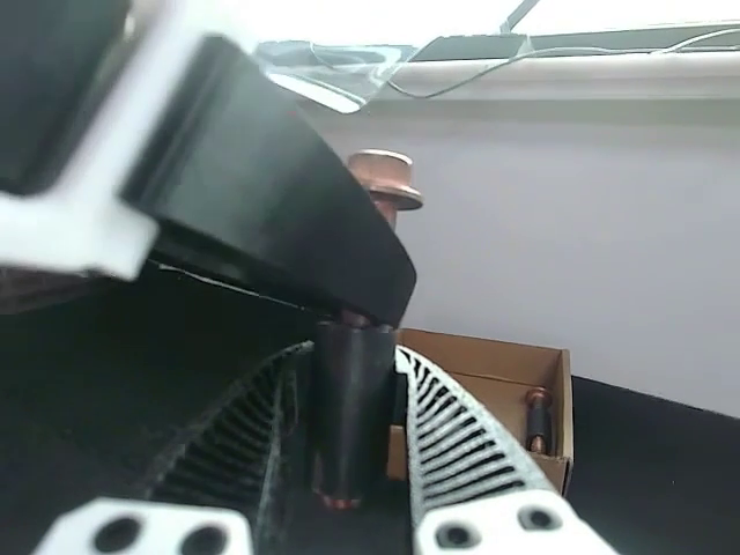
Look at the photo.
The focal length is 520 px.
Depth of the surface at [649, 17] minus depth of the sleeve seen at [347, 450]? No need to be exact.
296 millimetres
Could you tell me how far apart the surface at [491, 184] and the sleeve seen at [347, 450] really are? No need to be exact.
406 millimetres
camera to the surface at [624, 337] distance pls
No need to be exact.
455 millimetres
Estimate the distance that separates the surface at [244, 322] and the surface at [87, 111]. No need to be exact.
637 millimetres
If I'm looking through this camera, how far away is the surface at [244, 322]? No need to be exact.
682 millimetres
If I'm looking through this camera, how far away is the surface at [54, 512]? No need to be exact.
357 millimetres
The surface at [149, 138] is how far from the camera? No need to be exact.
65 millimetres
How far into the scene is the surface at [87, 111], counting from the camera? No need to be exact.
63 millimetres
